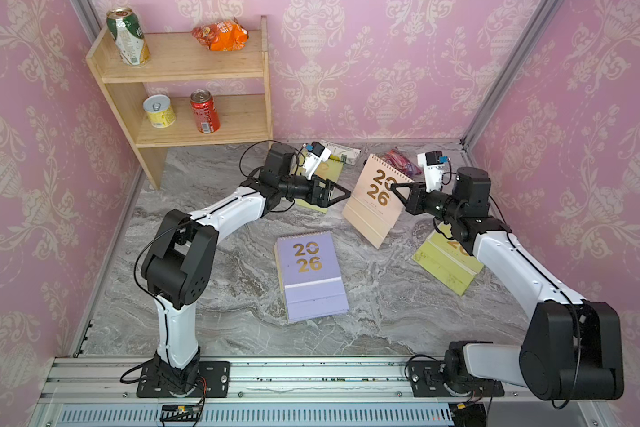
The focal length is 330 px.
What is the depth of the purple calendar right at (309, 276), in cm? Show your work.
Physical size ~ 16.4 cm
Edges: (278, 280), (340, 271)
Size in pixels = sqrt((340 - 278)**2 + (280 - 271)**2) = 63 px
Distance = focal length * physical size / size in pixels = 330 * 16.4 / 63 = 85.9 cm
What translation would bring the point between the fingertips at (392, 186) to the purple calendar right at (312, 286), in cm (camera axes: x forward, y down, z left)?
0.8, 25.5, 20.1
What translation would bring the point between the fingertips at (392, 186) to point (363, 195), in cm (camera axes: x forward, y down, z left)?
6.3, 2.7, 5.9
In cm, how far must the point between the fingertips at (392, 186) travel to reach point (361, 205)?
11.0
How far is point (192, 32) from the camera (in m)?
0.83
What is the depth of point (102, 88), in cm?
78.6
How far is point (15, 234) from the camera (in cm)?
68.0
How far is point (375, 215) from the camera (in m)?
0.89
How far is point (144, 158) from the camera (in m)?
0.98
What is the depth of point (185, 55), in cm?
83.6
